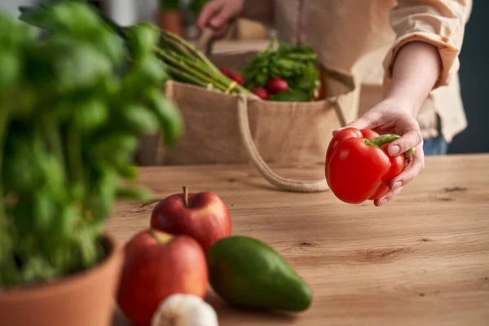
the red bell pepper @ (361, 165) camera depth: 1.04 m
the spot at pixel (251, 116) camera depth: 1.28 m
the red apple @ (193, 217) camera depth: 0.85 m
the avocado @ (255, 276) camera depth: 0.79 m
